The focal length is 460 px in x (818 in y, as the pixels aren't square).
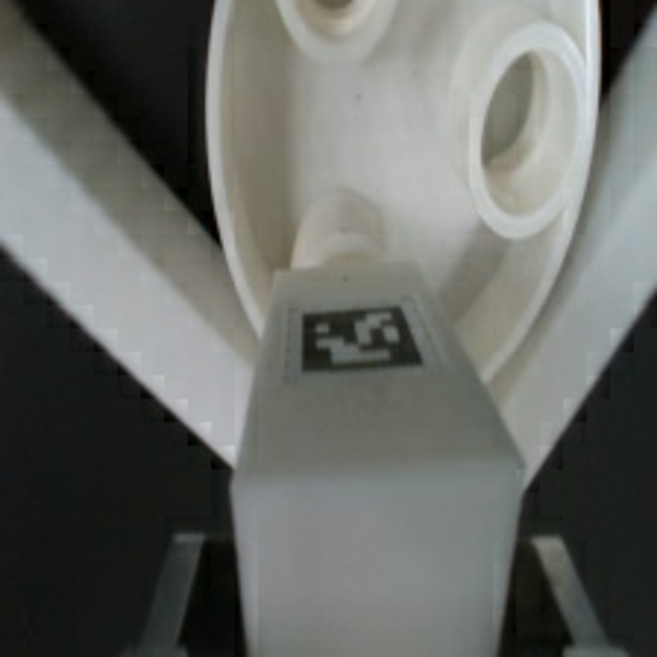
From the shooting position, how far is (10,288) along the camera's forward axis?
0.506 ft

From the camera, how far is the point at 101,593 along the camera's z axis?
0.623ft

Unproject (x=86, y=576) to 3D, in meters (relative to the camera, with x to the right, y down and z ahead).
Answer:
(-0.099, 0.057, 0.187)

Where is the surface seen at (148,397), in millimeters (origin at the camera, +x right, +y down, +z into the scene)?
(-67, 15, 168)

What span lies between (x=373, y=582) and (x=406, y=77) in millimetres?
96

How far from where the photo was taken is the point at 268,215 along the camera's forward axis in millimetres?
143

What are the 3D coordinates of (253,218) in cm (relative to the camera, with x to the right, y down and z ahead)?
(-2.4, -1.8, 14.2)

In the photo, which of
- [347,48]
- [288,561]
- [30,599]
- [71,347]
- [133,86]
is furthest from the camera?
[30,599]

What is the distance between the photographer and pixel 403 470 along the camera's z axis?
6.7 centimetres

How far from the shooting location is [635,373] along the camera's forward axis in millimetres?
178

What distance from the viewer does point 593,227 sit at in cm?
13.4

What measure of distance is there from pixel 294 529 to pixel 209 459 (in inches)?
4.62

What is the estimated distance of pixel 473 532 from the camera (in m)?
0.069

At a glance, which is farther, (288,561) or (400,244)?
(400,244)

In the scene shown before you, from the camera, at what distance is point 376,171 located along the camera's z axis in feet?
0.481

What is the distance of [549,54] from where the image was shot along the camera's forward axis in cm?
12.0

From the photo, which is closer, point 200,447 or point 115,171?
point 115,171

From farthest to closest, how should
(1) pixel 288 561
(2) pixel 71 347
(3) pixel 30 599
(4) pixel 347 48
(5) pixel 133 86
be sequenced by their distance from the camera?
(3) pixel 30 599, (2) pixel 71 347, (5) pixel 133 86, (4) pixel 347 48, (1) pixel 288 561

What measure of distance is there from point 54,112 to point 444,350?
10.9cm

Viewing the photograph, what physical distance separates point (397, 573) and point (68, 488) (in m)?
0.153

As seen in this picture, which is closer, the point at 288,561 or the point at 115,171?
the point at 288,561

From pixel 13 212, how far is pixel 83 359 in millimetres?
50

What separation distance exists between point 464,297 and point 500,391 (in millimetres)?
22
